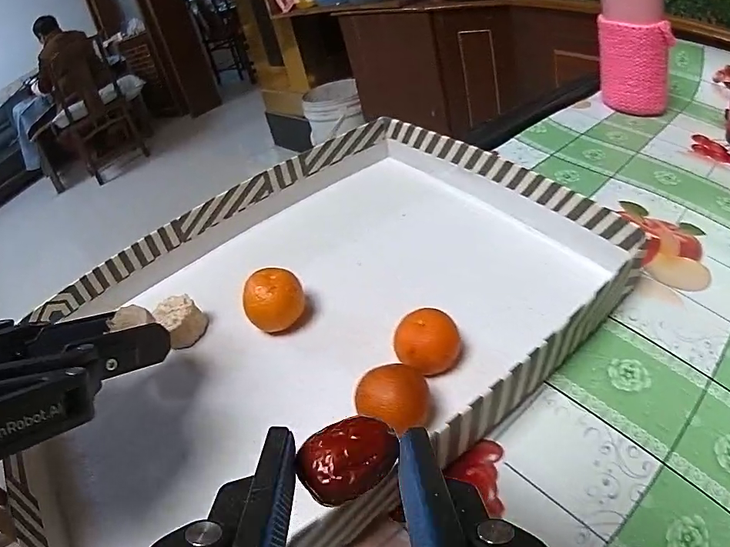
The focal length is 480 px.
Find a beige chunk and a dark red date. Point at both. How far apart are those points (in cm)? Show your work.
Beige chunk: pixel (186, 322), depth ≈ 25.5 cm
Dark red date: pixel (340, 461), depth ≈ 11.5 cm
Offset in the image plane ≈ 9.2 cm
Depth offset = 25.5 - 11.5 = 14.0 cm
Total distance = √(offset in the image plane² + depth offset²) = √(9.2² + 14.0²) = 16.8 cm
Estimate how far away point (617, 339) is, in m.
0.216
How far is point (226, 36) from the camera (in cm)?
356.6
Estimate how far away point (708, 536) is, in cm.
13.4
